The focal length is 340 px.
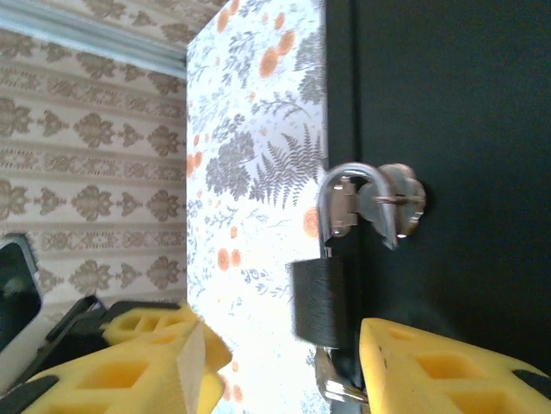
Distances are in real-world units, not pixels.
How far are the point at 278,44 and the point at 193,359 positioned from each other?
0.447 metres

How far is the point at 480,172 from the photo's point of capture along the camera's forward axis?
0.293 feet

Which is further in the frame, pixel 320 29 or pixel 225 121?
pixel 225 121

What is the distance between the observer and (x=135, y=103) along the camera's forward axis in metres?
0.705

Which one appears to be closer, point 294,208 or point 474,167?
point 474,167

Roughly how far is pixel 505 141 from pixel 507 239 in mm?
25

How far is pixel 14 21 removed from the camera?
0.576m

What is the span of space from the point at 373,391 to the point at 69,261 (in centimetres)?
66.2

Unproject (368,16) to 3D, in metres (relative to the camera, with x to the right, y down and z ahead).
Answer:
(0.035, -0.073, 0.128)

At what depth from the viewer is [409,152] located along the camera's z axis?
0.105 m

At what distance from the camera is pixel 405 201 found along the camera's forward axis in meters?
0.102

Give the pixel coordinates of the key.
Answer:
(331, 386)

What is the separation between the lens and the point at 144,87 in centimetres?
71.8

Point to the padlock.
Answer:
(317, 302)

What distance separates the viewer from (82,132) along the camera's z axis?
25.10 inches

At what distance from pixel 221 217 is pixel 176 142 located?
290mm

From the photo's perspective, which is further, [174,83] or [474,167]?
[174,83]

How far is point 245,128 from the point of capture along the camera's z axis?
50.8cm

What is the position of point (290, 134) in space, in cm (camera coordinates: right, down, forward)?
(1.6, -9.1, 42.4)
